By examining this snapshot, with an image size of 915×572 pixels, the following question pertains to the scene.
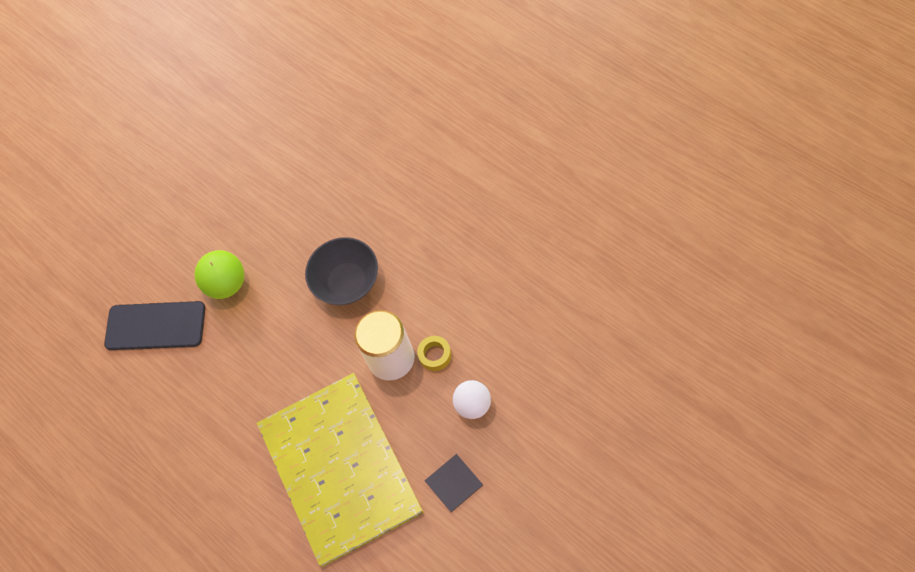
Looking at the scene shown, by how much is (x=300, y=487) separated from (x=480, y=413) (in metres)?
0.287

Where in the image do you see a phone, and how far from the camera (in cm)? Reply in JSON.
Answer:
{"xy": [155, 325], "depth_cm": 172.7}

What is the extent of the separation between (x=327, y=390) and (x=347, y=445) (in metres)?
0.095

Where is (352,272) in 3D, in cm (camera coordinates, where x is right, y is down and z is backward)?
(-17.0, -2.1, -173.1)

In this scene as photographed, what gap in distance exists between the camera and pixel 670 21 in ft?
6.126

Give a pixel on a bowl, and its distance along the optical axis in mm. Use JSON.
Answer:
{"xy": [342, 271], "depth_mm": 1734}

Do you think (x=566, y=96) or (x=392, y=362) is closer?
(x=392, y=362)

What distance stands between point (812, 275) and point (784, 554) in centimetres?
43.0

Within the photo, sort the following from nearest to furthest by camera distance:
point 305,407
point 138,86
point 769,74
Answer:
1. point 305,407
2. point 769,74
3. point 138,86

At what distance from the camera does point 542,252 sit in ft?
5.611

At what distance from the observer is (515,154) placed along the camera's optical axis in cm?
179.2

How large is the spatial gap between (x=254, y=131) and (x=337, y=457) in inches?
24.39

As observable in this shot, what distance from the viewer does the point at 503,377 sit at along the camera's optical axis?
64.20 inches

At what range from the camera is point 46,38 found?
6.614 feet

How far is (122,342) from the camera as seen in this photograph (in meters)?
1.722

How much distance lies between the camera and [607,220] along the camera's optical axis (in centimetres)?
172.0

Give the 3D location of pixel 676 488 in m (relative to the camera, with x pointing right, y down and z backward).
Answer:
(0.313, 0.290, -1.530)

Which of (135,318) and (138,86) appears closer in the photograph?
(135,318)

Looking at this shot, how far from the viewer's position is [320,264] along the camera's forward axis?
1725mm
